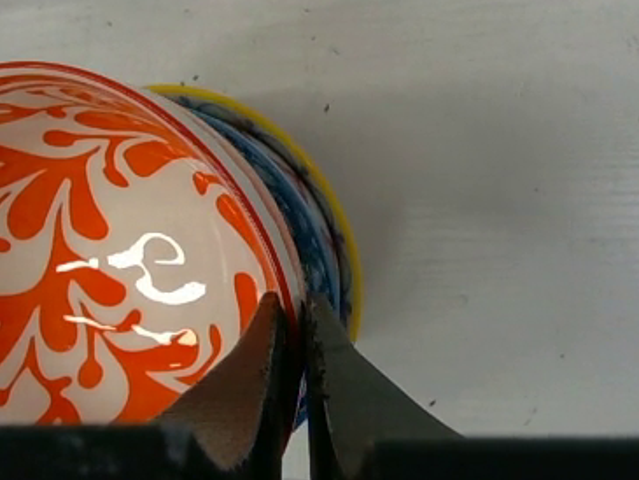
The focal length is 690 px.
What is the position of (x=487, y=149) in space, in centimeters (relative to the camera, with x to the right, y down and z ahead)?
(5.8, -3.1, 23.7)

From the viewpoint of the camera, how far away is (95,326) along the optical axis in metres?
0.196

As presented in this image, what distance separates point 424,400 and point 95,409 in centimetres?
13.1

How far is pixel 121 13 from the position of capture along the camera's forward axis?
0.851 ft

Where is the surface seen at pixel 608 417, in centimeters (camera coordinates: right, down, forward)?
(10.5, 6.4, 25.3)

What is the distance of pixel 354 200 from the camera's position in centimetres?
25.5

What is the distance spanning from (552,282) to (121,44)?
0.604 feet

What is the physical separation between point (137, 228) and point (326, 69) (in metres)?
0.094

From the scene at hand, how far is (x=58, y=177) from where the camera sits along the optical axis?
0.611 ft

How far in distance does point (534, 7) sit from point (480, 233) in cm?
7.8

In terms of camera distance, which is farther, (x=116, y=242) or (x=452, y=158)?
(x=452, y=158)

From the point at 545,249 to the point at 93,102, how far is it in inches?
6.20

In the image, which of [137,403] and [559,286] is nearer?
[137,403]

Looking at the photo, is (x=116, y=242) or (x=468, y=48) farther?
(x=468, y=48)

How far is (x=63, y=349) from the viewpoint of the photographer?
0.193 m

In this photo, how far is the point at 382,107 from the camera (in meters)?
0.242

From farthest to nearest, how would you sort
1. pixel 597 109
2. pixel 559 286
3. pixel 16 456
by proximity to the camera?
pixel 559 286 → pixel 597 109 → pixel 16 456

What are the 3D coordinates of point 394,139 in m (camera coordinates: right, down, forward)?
(0.027, -0.036, 0.245)

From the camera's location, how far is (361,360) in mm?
107

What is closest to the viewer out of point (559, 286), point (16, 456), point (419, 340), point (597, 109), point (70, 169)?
point (16, 456)

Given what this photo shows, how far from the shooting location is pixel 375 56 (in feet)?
0.781

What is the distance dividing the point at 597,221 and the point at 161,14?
17.4cm

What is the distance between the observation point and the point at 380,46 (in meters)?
0.236
